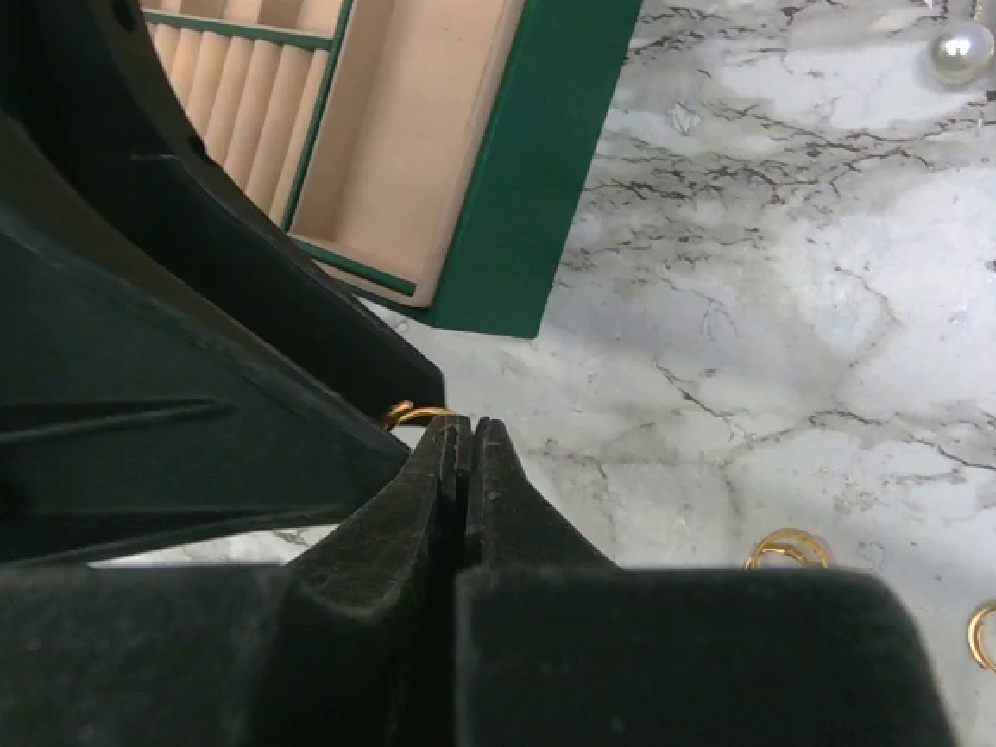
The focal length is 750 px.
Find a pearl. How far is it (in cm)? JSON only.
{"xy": [962, 47], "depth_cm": 18.7}
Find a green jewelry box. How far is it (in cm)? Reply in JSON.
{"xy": [392, 49], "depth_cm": 25.2}
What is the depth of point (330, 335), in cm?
16.4
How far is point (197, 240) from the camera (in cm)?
15.7
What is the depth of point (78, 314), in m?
0.120
